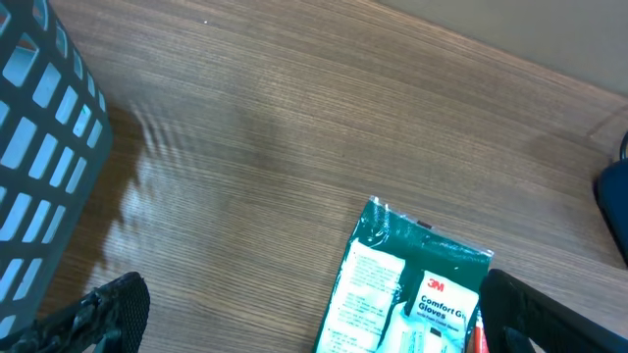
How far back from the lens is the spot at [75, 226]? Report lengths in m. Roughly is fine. Roughly 0.26 meters.
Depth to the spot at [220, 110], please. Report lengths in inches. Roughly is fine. That's 13 inches.
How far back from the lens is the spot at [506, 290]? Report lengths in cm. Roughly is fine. Around 8 centimeters.
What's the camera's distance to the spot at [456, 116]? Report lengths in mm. Somewhere near 366 millimeters.
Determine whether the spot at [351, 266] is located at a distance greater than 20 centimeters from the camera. yes
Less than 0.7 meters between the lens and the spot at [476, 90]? yes
